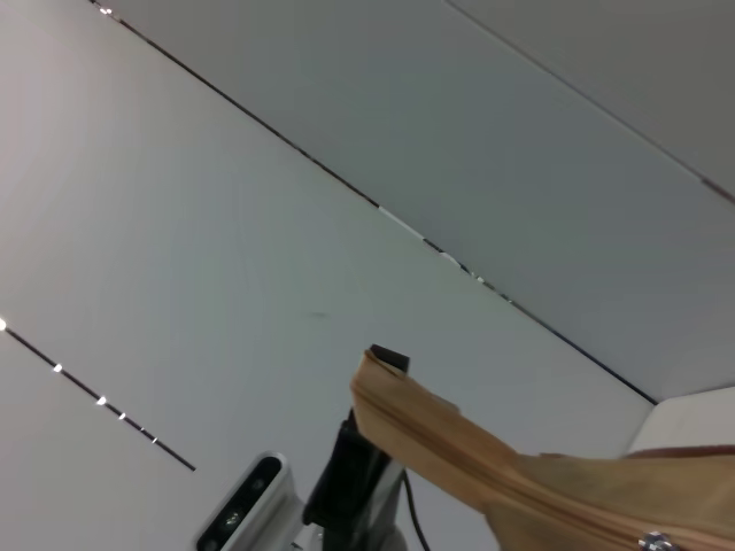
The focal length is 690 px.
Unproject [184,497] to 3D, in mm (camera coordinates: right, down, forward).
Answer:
(-221, 255, 809)

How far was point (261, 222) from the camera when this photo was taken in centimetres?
90.5

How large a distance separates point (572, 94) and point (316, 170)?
0.45m

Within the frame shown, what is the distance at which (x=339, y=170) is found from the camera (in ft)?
2.98

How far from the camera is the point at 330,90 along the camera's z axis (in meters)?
0.77

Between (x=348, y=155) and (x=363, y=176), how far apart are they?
0.04 metres

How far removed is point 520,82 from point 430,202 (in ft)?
0.87

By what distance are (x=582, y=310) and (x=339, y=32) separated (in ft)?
1.36

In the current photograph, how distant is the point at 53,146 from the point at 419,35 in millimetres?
544

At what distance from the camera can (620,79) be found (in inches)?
20.20

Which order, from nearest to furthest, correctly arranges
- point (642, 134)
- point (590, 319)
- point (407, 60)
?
point (642, 134)
point (407, 60)
point (590, 319)

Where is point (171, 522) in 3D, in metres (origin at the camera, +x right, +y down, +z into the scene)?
(-0.232, 0.281, 0.801)

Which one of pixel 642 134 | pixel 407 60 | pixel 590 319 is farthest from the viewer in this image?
pixel 590 319

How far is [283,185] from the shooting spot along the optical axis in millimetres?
921

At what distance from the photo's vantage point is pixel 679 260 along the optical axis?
0.64 meters

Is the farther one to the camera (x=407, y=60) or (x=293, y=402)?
(x=293, y=402)

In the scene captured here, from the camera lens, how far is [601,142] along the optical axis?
1.894 ft

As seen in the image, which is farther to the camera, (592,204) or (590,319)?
(590,319)

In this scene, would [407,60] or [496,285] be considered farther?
[496,285]

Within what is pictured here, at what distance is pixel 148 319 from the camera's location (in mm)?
858

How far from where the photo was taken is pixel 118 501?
80.1 cm

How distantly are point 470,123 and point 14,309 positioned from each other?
58.6 centimetres

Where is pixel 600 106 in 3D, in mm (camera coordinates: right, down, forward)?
(175, -133, 545)
